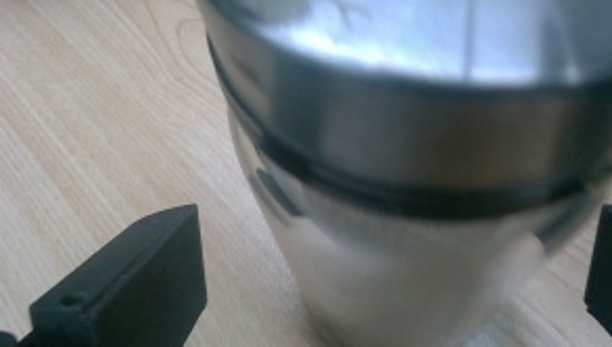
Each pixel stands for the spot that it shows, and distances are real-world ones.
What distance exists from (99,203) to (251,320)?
6.5 cm

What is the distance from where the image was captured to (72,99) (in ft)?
0.580

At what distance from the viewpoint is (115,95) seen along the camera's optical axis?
0.175 m

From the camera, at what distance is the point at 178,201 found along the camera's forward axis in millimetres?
147

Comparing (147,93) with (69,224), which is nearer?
(69,224)

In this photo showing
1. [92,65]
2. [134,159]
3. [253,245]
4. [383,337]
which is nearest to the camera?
[383,337]

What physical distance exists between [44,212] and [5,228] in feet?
0.040

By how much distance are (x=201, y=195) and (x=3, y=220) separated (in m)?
0.064

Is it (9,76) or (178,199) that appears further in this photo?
(9,76)

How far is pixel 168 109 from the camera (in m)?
0.167

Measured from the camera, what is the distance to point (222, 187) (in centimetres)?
14.5

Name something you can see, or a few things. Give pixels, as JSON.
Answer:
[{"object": "jar", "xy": [416, 203]}]

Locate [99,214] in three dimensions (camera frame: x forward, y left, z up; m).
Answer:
(0.149, 0.064, -0.013)

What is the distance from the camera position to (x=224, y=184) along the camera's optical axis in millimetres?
145

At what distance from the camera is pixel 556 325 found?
0.109 meters

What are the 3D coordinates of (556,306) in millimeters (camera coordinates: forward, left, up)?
(111, -66, -35)

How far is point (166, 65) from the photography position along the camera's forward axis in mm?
178

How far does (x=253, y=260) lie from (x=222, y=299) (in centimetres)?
1.4
